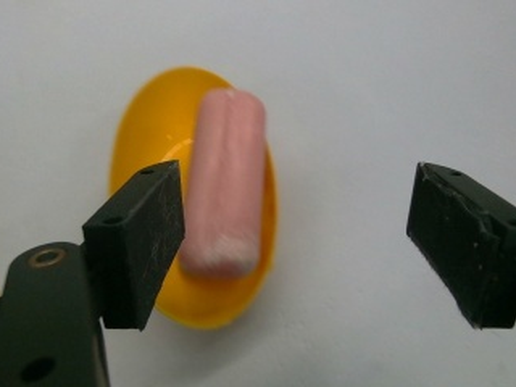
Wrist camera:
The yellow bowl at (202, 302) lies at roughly 14.0 centimeters from the camera.
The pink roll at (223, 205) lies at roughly 13.5 centimeters from the camera.
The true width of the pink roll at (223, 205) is 3.0 centimeters.
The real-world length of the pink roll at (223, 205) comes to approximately 8.1 centimeters.
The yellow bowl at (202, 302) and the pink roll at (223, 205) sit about 4.0 centimeters from each other.
